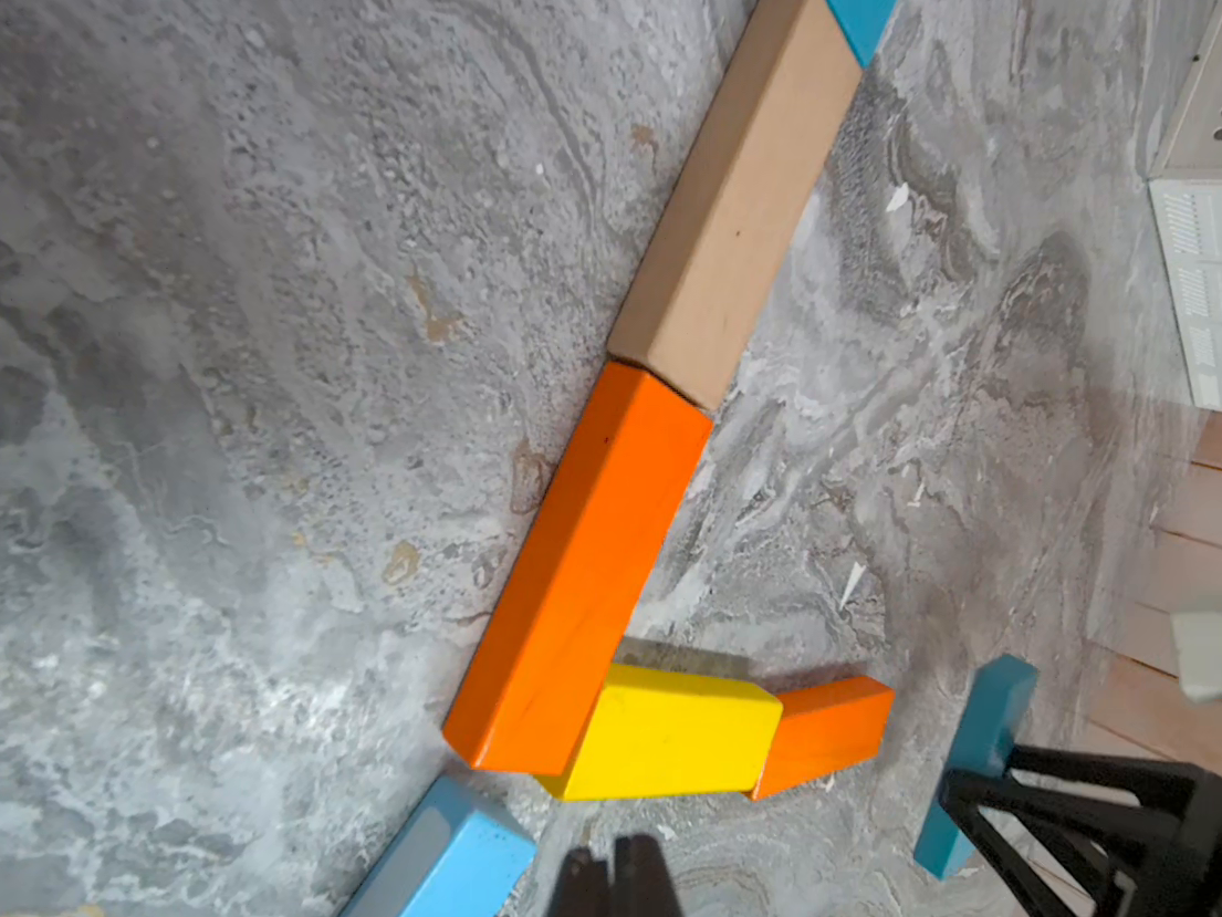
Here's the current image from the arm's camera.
To grasp the orange body block at [538, 670], the gripper must open about 30 mm.
Seen from the camera, the orange body block at [538, 670] lies at a depth of 164 mm.
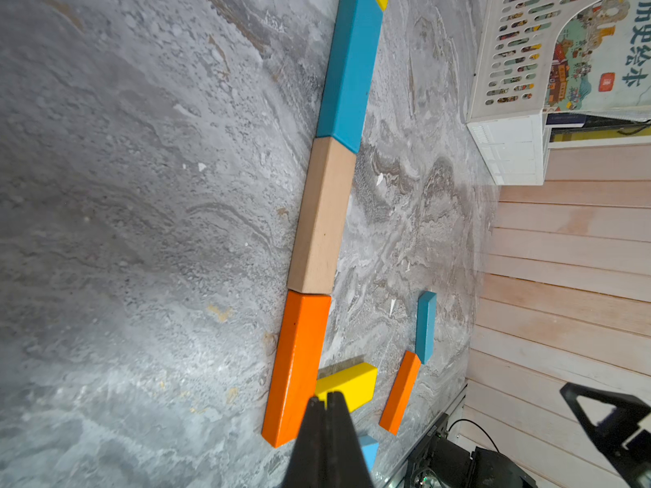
Seen from the camera, the teal block at [358, 19] lies at a depth of 166 mm.
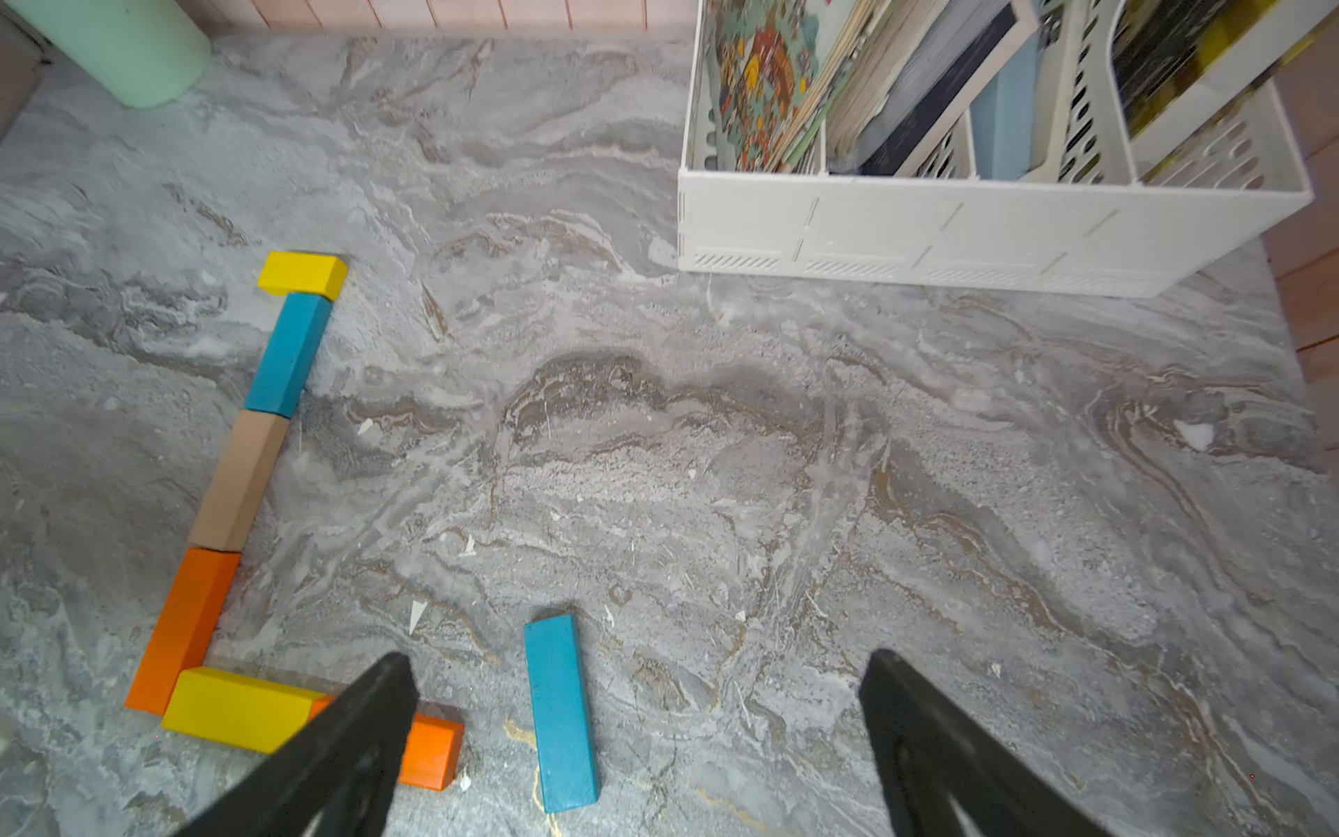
Seen from the camera, the tan block at [234, 495] lies at a depth of 322 mm.
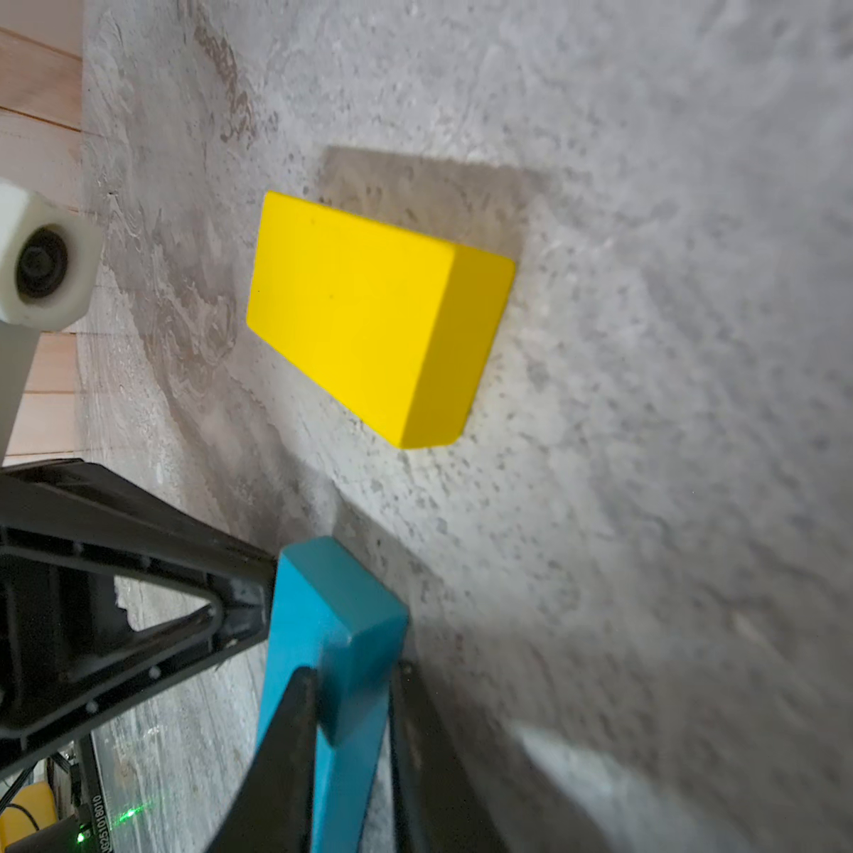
Seen from the camera, the light blue block at [340, 620] lies at a depth of 88 mm.
